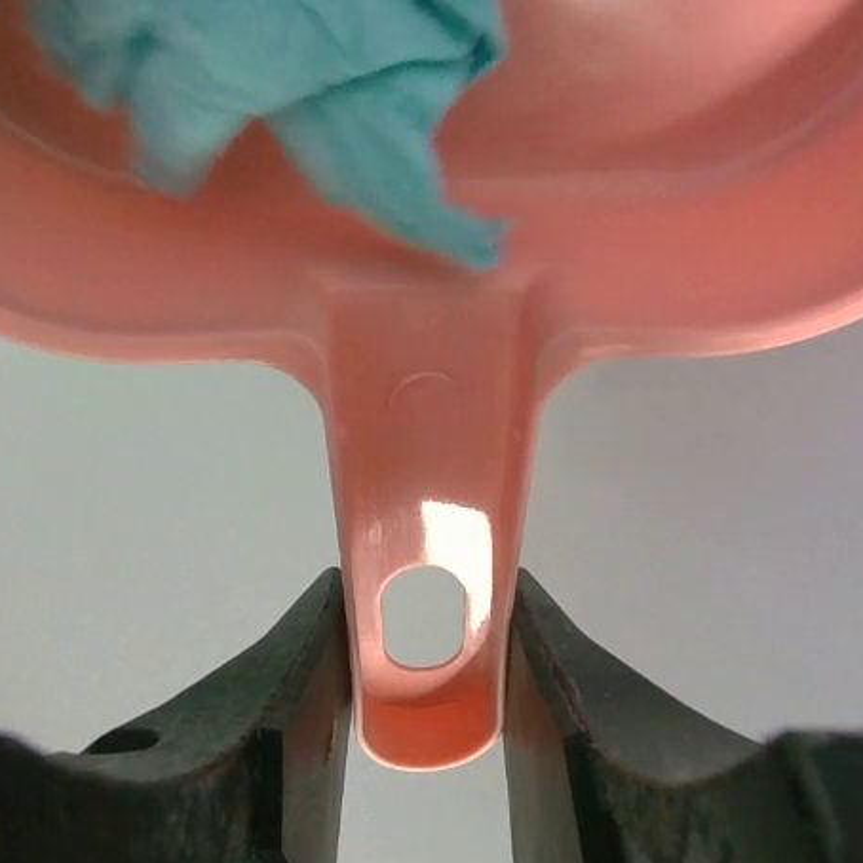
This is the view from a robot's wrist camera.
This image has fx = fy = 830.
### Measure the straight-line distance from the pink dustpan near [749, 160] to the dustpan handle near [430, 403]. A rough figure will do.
approximately 5 centimeters

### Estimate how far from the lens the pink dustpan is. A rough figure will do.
approximately 10 centimeters

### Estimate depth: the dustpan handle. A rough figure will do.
approximately 10 centimeters

